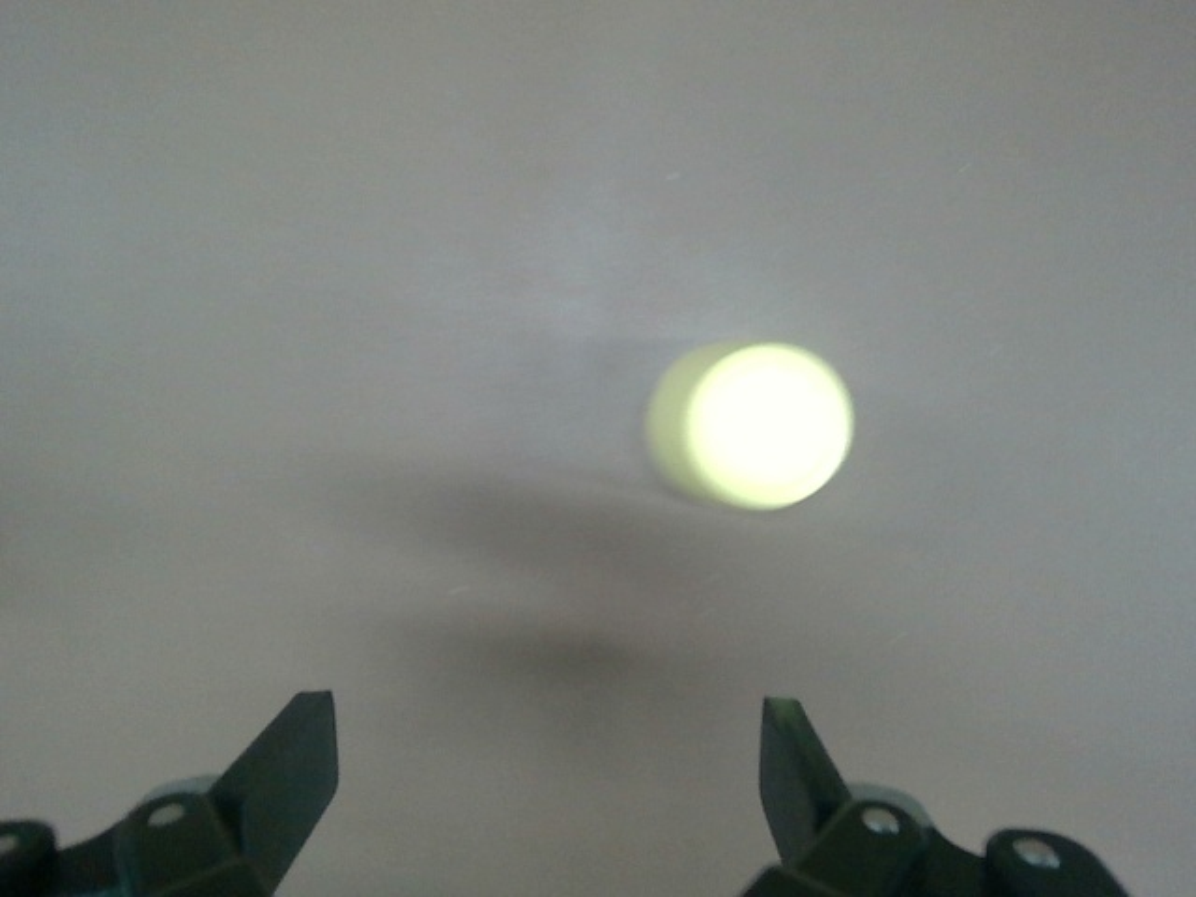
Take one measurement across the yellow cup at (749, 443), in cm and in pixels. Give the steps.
Actual size ~ 5.6 cm
Endpoints: (749, 344), (749, 509)
Size in the image = 509 - 344 = 165 px
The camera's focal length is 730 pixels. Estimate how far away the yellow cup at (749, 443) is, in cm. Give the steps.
Distance from the camera = focal length * actual size / size in the image = 730 * 5.6 / 165 = 24.8 cm
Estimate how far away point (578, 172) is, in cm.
32.1
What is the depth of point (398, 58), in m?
0.319
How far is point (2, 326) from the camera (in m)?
0.326
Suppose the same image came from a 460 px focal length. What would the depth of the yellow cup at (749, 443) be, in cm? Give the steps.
Distance from the camera = focal length * actual size / size in the image = 460 * 5.6 / 165 = 15.6 cm
